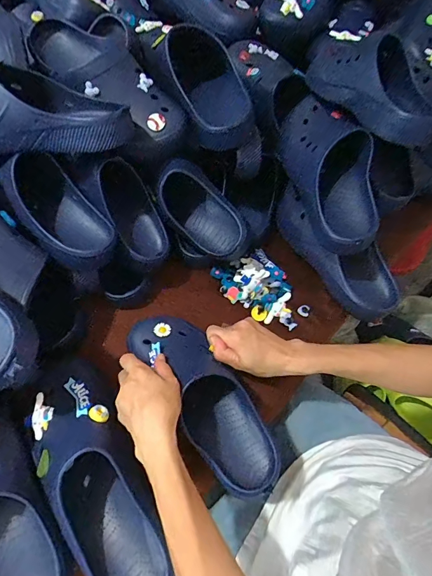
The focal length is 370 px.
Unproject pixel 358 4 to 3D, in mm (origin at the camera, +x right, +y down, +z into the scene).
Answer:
(307, -610, 789)

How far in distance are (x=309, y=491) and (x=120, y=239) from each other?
0.458 metres

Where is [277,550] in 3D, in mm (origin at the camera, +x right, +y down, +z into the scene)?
(84, 361, 503)

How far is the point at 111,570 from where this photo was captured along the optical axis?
41.3cm

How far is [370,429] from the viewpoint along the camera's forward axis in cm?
60.8

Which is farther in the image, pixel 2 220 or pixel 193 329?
pixel 193 329

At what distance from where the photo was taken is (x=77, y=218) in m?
0.555

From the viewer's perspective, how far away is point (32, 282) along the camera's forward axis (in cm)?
45.6

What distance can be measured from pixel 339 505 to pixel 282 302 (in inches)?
11.62

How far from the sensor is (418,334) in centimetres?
103.2

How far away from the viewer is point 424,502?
34.8 cm

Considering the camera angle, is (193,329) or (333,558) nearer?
(333,558)

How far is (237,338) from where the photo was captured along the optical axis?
481 mm

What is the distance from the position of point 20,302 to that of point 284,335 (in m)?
0.385

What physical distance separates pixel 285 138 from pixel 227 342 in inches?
13.95

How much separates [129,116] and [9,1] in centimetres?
67.3

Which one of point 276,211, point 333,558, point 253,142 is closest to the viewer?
point 333,558

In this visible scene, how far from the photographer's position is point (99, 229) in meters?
0.543

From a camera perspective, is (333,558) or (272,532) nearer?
(333,558)

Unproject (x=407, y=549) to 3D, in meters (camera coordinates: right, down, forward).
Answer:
(0.154, 0.210, 0.295)

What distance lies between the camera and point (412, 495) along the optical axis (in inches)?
14.82

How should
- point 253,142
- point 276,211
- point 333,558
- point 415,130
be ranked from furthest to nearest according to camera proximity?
point 276,211 → point 253,142 → point 415,130 → point 333,558

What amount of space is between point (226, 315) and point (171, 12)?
0.688 metres
